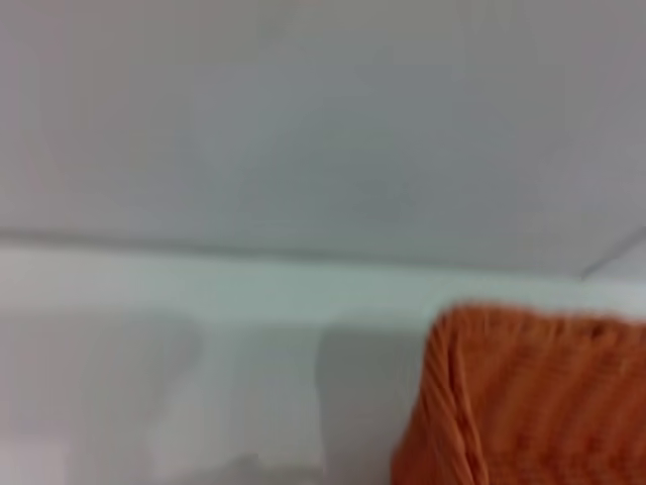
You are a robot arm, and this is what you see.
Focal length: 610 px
From the viewpoint of this photo, the spot at pixel <109, 52> is 21.0 cm away.
In the comparison between the spot at pixel <350, 273> and the spot at pixel <43, 329>, the closer to the camera is the spot at pixel <43, 329>.
Straight-line distance, the spot at pixel <382, 448> to the spot at pixel <234, 216>: 13.7 cm.
